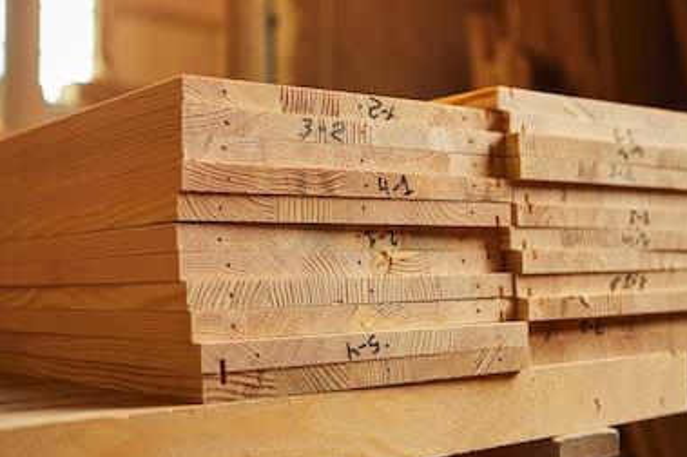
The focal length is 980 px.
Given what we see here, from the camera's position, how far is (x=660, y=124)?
74.8 inches

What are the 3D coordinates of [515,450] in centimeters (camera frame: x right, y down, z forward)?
(31, 40, 176)

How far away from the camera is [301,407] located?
1363 mm

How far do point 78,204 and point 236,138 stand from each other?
34 centimetres

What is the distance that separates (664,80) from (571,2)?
159 centimetres

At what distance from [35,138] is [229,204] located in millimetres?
503

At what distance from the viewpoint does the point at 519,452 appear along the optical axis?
69.2 inches

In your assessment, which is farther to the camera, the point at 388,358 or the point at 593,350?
the point at 593,350

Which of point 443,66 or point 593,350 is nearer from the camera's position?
point 593,350

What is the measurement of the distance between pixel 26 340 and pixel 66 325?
17 cm

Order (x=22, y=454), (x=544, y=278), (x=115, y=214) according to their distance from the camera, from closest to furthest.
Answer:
(x=22, y=454) < (x=115, y=214) < (x=544, y=278)

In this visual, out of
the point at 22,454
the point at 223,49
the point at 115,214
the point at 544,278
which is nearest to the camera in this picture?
the point at 22,454

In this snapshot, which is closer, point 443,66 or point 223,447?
point 223,447

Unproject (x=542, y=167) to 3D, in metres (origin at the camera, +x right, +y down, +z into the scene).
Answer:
(0.33, -0.10, 1.64)

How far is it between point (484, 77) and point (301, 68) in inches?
45.1

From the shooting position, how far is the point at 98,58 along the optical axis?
5.71 m

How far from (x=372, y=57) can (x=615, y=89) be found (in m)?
1.82

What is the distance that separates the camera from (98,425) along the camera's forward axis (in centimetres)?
118

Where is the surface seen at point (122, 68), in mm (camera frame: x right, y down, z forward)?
(-1325, -961, 5837)

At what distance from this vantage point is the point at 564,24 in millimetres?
6331

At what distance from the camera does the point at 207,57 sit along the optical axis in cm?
625

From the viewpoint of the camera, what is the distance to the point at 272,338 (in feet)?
4.39

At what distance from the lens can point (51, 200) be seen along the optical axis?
1606mm
